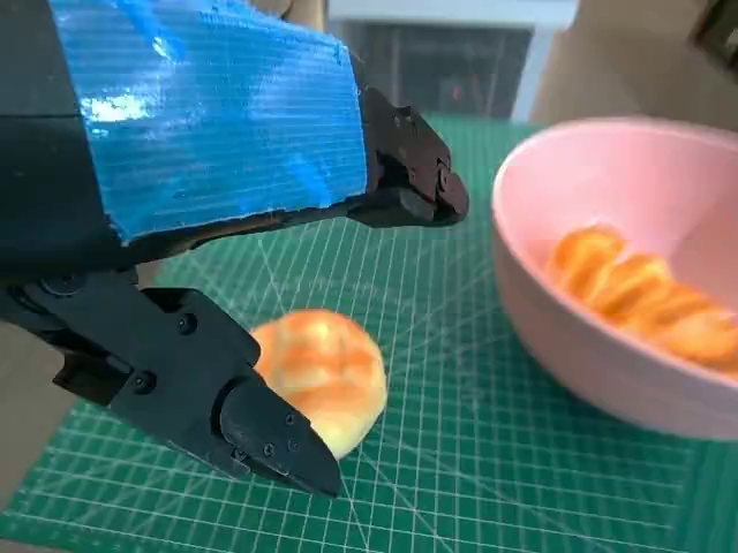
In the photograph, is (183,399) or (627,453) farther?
(627,453)

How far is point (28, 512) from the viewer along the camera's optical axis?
0.198m

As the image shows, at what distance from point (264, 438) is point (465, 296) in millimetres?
221

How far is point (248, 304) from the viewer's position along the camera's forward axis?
28.8cm

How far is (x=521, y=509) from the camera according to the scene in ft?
0.670

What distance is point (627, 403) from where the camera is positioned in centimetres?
17.5

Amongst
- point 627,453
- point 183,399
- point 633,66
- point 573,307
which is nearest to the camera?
point 183,399

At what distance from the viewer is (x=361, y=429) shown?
20.1cm

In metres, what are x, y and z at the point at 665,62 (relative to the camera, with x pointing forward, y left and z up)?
(2.360, -1.573, 1.144)

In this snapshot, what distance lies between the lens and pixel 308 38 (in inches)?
3.00

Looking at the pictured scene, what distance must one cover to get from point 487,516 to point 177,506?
0.458ft

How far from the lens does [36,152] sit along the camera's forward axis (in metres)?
0.050

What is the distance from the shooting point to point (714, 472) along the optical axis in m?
0.219

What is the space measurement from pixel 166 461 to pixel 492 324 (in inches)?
7.71

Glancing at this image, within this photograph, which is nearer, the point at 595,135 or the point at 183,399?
the point at 183,399

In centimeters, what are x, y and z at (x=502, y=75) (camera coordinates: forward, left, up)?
(122.4, -36.7, 55.6)

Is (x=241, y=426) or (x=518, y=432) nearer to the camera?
(x=241, y=426)

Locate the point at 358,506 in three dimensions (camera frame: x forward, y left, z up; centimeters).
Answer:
(20.4, 0.4, -10.3)

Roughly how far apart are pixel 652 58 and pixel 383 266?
282.7 cm

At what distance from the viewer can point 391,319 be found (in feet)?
0.923

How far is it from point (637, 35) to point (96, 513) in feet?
11.071

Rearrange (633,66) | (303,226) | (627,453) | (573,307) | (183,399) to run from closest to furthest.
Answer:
(183,399)
(573,307)
(627,453)
(303,226)
(633,66)

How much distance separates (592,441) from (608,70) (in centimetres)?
258.6
